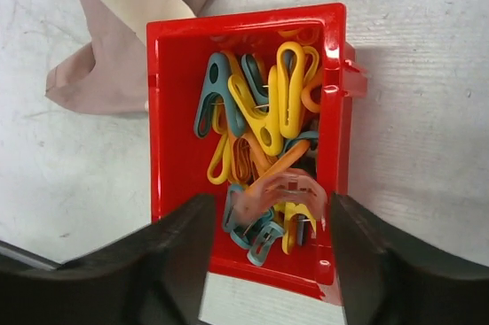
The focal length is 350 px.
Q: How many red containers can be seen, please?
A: There is one red container in view.
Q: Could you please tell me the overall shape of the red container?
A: The red container is a rectangular box with an open top.
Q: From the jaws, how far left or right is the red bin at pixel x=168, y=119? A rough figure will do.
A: I'd say 62 millimetres to the left.
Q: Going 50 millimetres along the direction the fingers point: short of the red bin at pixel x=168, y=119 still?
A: Yes.
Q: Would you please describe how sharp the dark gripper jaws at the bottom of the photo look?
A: Blurry and out of focus.
